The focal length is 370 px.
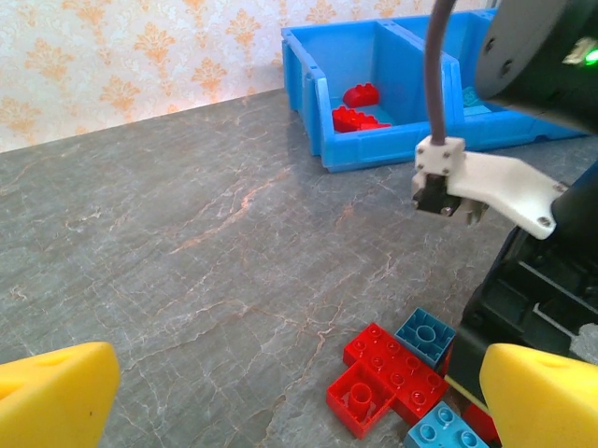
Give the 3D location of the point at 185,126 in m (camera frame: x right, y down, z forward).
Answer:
(-0.164, -0.149, 0.553)

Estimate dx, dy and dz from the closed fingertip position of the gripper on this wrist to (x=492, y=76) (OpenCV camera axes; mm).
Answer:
(72, -90, 41)

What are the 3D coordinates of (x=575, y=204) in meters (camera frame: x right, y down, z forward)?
(0.128, -0.009, 0.166)

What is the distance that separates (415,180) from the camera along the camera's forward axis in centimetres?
21.4

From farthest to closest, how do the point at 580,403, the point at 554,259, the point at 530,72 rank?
the point at 554,259, the point at 530,72, the point at 580,403

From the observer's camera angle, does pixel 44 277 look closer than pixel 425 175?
No

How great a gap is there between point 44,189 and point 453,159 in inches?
18.20

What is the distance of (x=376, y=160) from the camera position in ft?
1.38

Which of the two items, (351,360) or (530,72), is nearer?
(530,72)

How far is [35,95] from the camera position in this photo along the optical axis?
51.5 cm

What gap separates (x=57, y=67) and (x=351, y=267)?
494 millimetres

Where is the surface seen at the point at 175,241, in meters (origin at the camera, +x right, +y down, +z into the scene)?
(-0.119, 0.016, 0.368)

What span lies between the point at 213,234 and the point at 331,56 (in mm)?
351

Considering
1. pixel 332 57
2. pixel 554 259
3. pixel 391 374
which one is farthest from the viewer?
pixel 332 57

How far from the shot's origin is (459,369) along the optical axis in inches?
7.40

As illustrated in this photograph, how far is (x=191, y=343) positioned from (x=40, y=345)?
0.392 feet

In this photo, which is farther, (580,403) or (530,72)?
(530,72)

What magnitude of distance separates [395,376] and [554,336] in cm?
10.3

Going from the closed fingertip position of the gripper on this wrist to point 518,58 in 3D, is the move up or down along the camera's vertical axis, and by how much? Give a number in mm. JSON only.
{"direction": "up", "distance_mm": 90}

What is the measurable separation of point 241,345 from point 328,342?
0.217ft

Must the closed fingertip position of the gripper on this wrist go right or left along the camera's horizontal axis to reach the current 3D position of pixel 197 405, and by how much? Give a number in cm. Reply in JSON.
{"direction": "left", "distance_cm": 6.7}

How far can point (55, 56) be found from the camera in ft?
1.64

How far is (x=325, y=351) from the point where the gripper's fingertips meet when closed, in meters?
0.19

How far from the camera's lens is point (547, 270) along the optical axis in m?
0.17

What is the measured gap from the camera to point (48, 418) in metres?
0.07

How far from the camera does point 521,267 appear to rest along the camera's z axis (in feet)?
0.54

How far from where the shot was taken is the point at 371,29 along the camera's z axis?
1.779 ft
